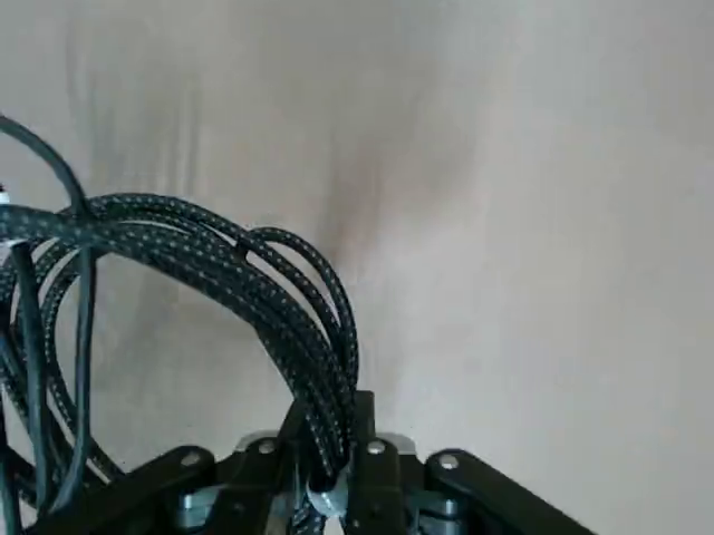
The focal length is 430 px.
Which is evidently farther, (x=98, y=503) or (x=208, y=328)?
(x=208, y=328)

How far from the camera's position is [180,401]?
0.283 m

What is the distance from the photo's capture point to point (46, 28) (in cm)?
22.4

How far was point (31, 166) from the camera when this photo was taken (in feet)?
0.815

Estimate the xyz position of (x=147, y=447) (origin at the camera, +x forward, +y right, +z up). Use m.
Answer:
(0.296, -0.146, -0.120)

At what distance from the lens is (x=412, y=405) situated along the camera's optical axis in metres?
0.273

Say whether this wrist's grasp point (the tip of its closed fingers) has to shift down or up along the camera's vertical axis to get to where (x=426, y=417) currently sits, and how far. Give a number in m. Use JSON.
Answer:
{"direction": "down", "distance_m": 0.041}

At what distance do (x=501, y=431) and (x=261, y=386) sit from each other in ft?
0.507

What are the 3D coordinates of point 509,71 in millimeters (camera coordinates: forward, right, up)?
(210, 73, 99)

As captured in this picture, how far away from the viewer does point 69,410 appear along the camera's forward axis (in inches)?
8.58

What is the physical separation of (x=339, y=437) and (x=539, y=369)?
0.528 ft

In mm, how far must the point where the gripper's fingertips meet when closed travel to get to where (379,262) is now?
109

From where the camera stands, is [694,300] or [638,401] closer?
[694,300]

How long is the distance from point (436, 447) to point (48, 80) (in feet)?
1.026

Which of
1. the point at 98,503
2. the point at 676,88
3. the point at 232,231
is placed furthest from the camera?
the point at 676,88

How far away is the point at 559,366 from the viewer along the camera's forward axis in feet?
0.836

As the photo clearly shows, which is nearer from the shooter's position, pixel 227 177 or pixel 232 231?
pixel 232 231

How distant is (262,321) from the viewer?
14.2cm

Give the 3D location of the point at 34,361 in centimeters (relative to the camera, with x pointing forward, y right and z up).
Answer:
(17.6, -13.4, -3.6)

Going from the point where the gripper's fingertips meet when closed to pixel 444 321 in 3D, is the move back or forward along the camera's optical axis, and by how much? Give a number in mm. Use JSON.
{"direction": "forward", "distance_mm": 98}

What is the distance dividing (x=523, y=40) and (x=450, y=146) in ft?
0.192

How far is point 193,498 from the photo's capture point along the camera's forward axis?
98 mm

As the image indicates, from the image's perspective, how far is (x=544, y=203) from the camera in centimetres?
22.7

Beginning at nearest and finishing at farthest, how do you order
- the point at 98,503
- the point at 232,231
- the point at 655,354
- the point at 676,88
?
the point at 98,503, the point at 232,231, the point at 676,88, the point at 655,354

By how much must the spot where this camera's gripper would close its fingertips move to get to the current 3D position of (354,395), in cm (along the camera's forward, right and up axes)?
(-1.3, 0.7, 1.0)

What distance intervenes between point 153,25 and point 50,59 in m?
0.062

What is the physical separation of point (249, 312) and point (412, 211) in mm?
123
